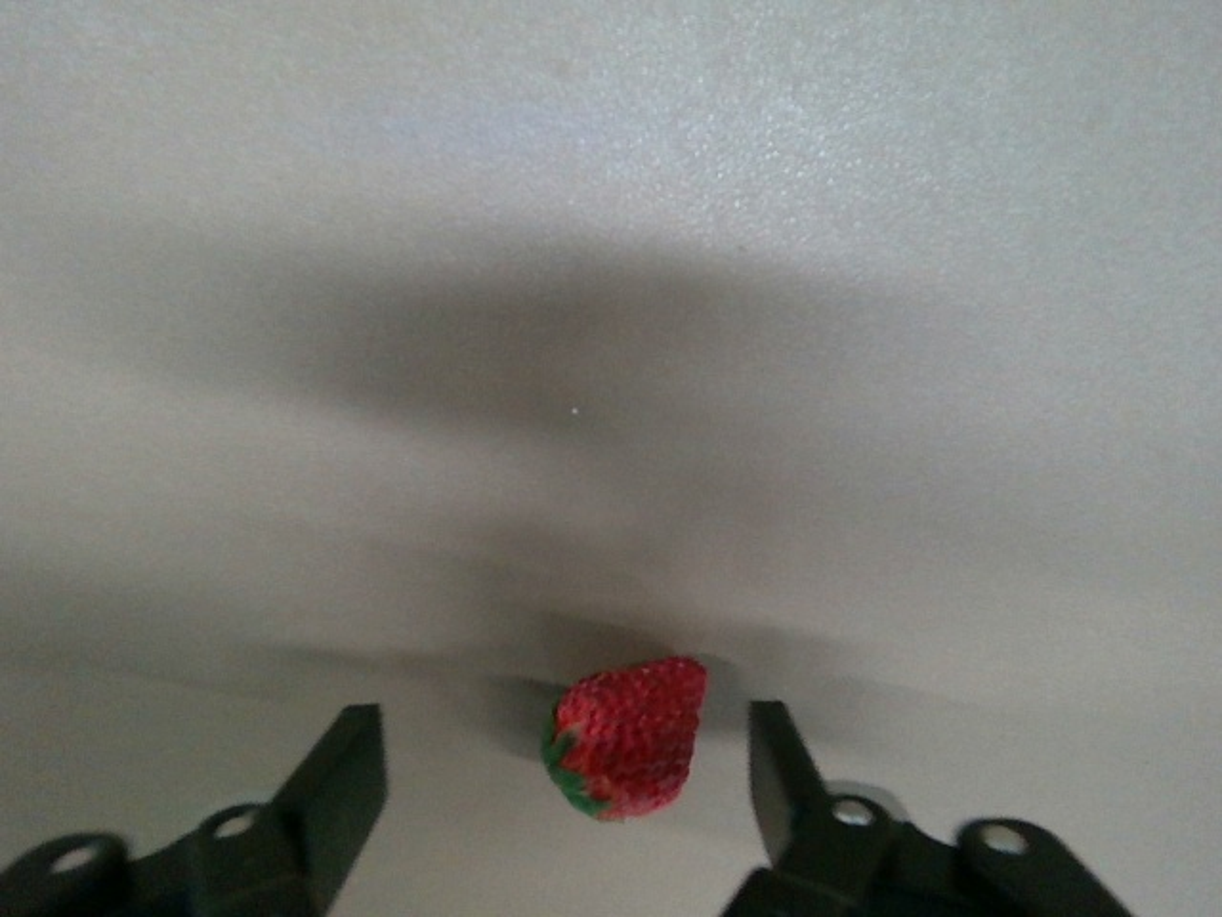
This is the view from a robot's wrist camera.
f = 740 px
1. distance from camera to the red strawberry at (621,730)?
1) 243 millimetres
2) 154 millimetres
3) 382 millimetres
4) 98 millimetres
2
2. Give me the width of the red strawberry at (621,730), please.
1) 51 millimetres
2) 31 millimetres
2
